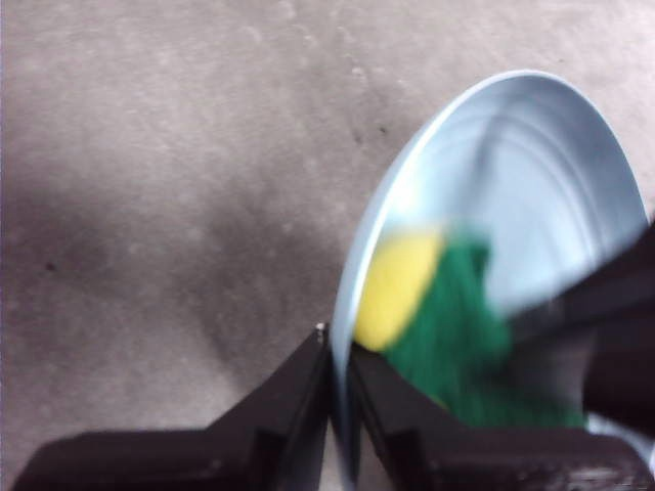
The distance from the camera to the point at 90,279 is 21.6 cm.
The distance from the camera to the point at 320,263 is 27.0 cm.
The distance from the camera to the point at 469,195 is 17.9 cm.
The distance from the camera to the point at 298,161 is 29.1 cm.
